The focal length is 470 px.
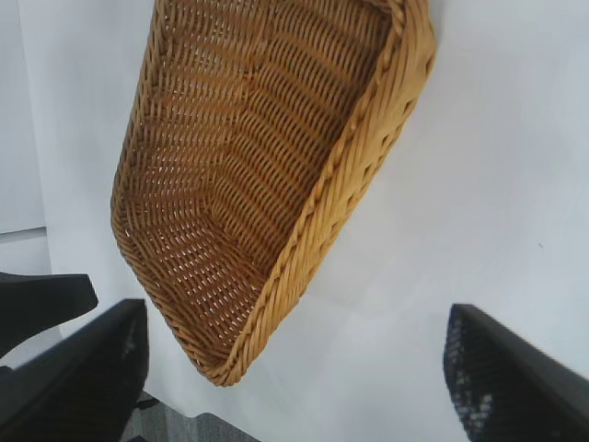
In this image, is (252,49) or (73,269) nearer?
(252,49)

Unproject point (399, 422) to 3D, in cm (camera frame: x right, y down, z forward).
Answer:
(6.7, 13.9, 31.4)

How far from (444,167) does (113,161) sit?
379 millimetres

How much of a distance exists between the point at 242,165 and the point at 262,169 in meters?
0.023

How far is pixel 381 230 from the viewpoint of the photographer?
308 millimetres

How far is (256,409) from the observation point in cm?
40.8

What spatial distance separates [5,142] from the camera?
2.095ft

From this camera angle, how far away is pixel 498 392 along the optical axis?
95 mm

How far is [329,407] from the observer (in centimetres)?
35.3

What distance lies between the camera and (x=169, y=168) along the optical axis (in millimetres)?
375

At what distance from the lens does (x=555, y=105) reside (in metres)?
0.236

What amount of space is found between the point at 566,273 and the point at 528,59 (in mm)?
110

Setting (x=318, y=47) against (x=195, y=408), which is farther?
(x=195, y=408)

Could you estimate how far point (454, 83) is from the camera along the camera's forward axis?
268mm

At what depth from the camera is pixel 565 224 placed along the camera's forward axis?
23.9 centimetres

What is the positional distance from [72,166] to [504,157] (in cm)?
51.2

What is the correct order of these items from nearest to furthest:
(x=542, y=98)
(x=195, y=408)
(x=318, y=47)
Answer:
(x=542, y=98) < (x=318, y=47) < (x=195, y=408)

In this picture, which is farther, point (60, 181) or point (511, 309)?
point (60, 181)

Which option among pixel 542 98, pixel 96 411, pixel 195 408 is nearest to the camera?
pixel 96 411

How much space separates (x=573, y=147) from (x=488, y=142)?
41 millimetres

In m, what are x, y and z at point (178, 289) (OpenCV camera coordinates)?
(-0.088, 0.058, 0.349)

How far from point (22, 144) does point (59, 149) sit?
84mm

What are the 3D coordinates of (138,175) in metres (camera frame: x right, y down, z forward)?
(-0.122, -0.027, 0.364)
